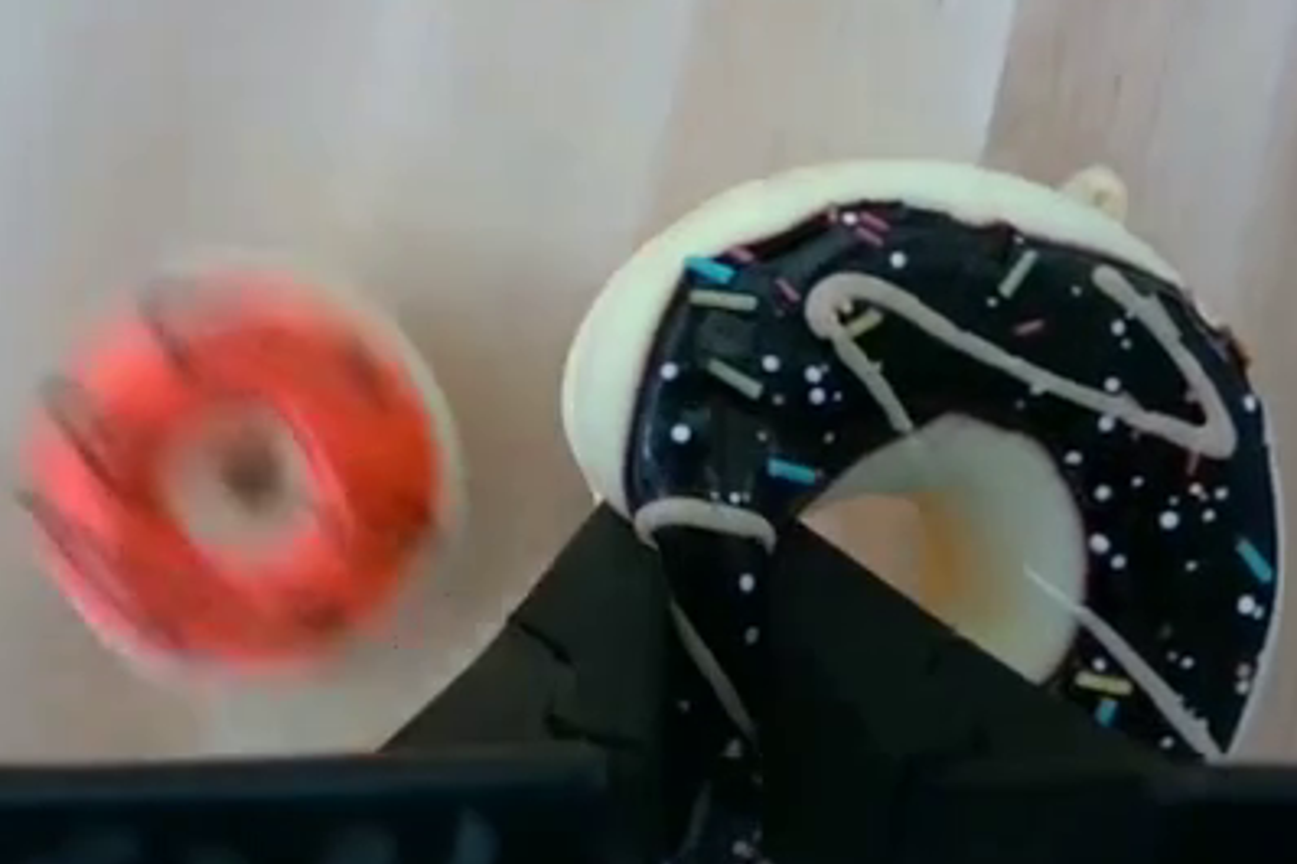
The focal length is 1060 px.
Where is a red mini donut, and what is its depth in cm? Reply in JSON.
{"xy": [233, 343], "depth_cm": 12.4}
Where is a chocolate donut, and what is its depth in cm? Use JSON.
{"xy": [901, 327], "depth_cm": 9.2}
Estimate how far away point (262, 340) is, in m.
0.125
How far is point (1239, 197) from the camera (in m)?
0.162
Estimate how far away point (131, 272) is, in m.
0.141
